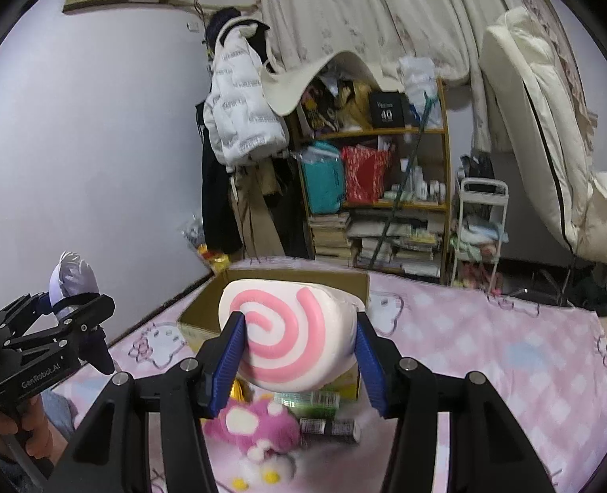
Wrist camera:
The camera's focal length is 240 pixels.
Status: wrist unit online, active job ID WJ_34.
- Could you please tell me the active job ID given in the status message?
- The active job ID is WJ_34.
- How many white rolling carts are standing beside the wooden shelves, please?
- There is one white cart beside the shelves.
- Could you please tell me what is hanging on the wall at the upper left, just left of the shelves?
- A white puffy jacket
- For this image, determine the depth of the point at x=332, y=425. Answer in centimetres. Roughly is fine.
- Roughly 21 centimetres.
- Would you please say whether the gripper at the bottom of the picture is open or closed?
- Closed on an object
